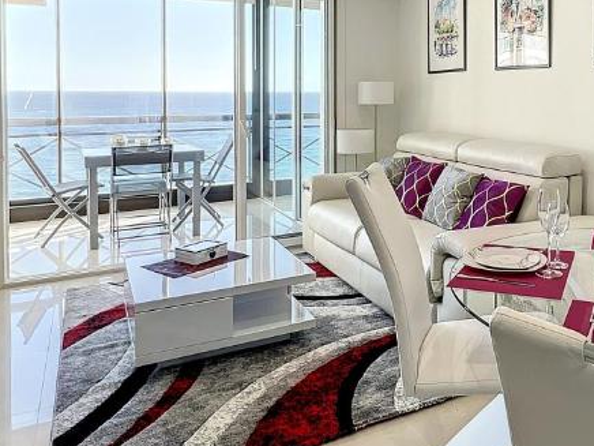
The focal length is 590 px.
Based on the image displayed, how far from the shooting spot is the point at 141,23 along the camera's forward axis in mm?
6985

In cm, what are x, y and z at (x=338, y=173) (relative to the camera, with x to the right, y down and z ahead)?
(39, -45, 526)

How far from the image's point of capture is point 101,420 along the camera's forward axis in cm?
289

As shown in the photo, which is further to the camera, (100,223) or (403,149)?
(100,223)

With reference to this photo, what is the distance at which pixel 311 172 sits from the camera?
5597 mm

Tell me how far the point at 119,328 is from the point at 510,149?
2562 millimetres

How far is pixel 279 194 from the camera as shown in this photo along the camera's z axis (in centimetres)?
558

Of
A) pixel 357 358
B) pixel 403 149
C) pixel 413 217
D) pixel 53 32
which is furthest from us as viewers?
pixel 53 32

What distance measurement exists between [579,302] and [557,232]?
325mm

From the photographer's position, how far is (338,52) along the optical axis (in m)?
5.34

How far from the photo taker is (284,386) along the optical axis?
300cm

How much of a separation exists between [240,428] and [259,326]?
731 mm

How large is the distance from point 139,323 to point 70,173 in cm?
459

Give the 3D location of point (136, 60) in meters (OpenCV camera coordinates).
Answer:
(-1.76, -1.89, 7.07)

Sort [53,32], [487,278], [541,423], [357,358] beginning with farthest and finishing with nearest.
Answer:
[53,32]
[357,358]
[487,278]
[541,423]

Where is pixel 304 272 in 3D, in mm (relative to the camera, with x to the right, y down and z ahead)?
(73, 248, 3468)

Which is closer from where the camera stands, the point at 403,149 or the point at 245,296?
the point at 245,296

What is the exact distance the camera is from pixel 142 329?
3189mm

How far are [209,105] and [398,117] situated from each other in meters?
2.99

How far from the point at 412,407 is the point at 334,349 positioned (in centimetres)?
67

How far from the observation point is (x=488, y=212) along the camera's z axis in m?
3.42

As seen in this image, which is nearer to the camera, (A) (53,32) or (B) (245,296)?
(B) (245,296)

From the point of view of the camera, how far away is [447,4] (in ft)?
15.1
